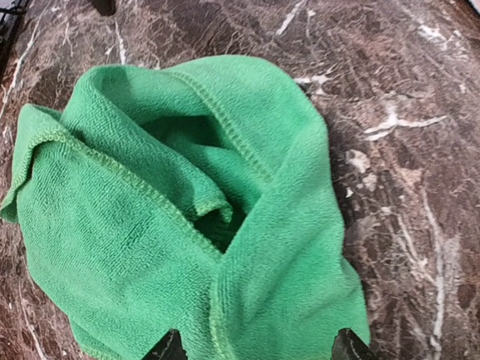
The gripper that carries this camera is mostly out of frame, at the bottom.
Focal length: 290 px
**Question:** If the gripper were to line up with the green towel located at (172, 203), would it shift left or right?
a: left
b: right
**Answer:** a

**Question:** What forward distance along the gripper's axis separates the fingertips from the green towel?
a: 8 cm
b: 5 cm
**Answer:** b

